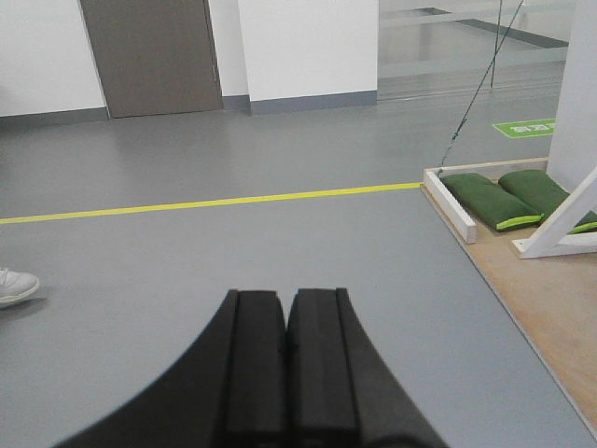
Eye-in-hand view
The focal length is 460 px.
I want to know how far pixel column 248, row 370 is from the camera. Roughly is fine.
10 centimeters, roughly.
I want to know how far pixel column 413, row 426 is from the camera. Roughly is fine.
9 centimeters, roughly.
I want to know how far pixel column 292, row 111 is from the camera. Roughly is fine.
341 centimeters, roughly.
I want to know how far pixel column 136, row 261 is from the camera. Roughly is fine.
178 centimeters, roughly.
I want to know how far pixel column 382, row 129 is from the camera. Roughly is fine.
289 centimeters, roughly.
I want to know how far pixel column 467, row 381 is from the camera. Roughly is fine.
116 centimeters, roughly.
